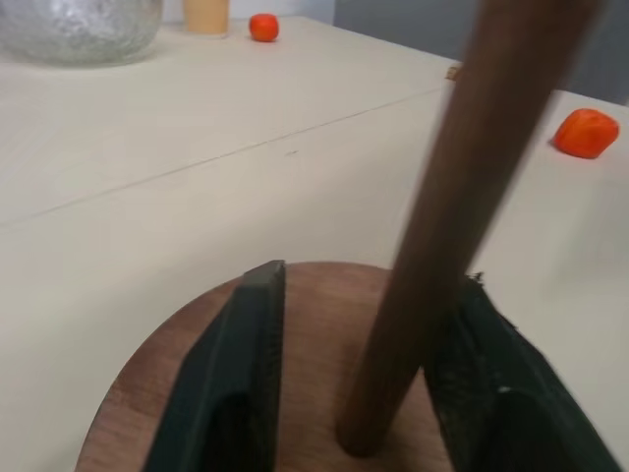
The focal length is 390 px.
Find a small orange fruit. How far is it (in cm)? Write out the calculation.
Pixel: (262, 24)
Opposite edges: (250, 28), (278, 28)
Apparent size = 278 - 250 = 28 px
Real size ~ 4.1 cm
Distance from the camera = focal length * real size / apparent size = 390 * 4.1 / 28 = 57.1 cm
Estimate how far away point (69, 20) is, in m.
0.35
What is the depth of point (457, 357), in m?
0.07
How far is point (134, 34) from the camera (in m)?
0.39
